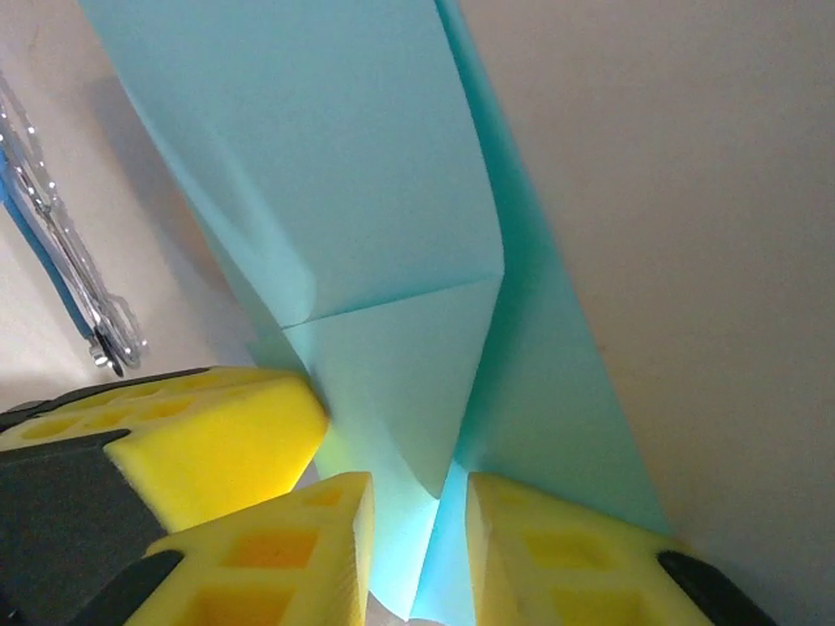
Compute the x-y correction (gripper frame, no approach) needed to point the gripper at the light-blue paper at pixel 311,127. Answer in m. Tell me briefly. Move the gripper 0.018 m left and 0.062 m up.
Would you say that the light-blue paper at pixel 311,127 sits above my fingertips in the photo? Yes.
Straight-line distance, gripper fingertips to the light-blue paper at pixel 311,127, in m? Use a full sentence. The distance separating the light-blue paper at pixel 311,127 from the fingertips is 0.067 m.
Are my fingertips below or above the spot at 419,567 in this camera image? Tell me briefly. The fingertips appear above the spot at 419,567 in the camera image.
